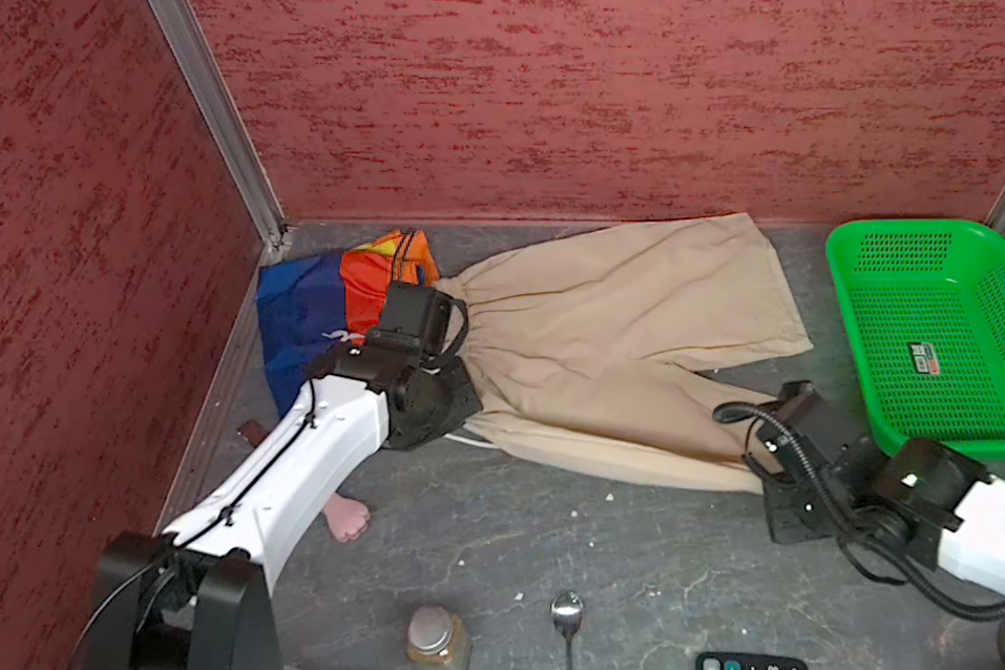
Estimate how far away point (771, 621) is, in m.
0.850
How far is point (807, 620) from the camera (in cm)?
85.3
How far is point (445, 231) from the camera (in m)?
1.229
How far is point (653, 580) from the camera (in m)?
0.875
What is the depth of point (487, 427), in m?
0.867
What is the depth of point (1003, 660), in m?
0.825
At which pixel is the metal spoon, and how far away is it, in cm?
(568, 608), 84.4 cm
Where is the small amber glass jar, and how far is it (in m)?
(437, 641), 0.723 m
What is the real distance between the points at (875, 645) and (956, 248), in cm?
59.0
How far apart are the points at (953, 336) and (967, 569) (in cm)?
63.9
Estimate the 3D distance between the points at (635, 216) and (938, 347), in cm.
50.8
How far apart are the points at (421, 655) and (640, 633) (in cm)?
24.1
